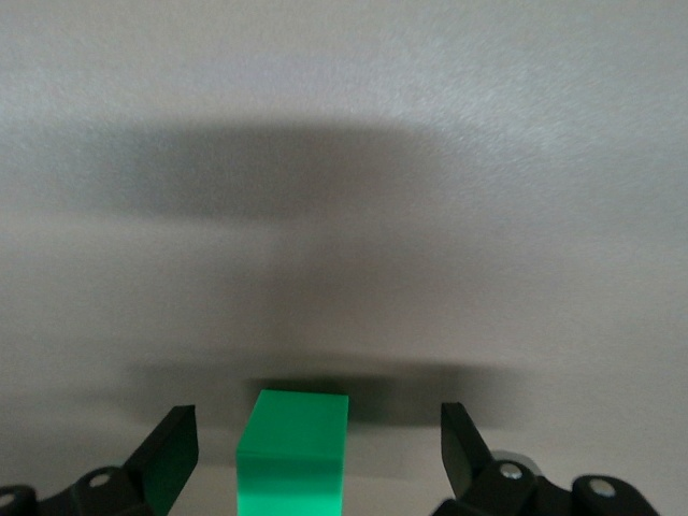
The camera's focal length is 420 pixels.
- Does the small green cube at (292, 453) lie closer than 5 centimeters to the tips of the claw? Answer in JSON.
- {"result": true}
